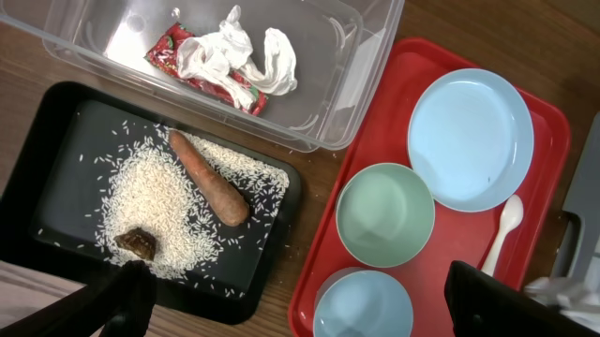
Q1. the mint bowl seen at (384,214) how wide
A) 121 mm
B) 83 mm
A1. A

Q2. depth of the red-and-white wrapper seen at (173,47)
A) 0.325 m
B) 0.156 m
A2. A

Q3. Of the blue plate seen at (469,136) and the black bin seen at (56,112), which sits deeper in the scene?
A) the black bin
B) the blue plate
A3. B

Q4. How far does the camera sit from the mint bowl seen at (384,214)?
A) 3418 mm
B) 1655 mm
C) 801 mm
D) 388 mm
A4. D

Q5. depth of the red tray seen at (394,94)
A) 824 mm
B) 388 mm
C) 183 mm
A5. B

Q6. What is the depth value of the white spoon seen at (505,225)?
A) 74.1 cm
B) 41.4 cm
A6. B

